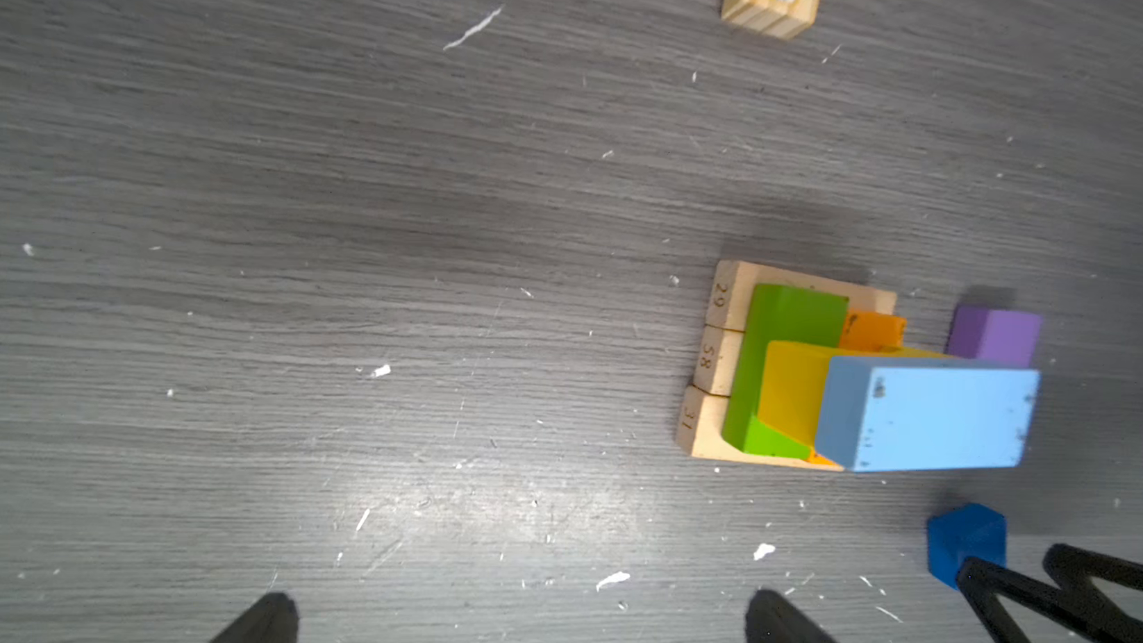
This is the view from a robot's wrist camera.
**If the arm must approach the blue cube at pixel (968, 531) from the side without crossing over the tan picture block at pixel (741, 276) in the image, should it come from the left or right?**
Right.

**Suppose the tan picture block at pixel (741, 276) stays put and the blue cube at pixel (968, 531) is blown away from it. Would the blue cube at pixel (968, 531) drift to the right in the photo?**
Yes.

